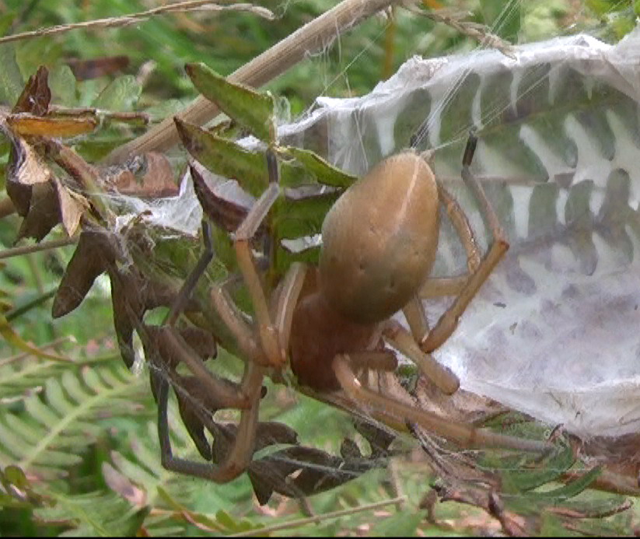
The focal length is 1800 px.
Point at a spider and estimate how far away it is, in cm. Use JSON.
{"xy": [346, 308], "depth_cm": 11.6}
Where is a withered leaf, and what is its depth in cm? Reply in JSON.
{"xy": [306, 470], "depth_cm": 11.5}
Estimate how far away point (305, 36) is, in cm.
11.8
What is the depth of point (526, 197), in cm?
12.1
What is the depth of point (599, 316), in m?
0.12
